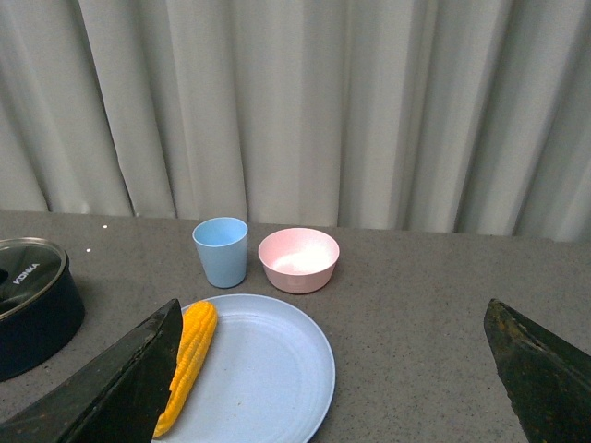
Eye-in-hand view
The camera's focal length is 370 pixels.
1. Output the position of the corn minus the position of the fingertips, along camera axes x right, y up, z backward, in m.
-0.120, -0.086, -0.327
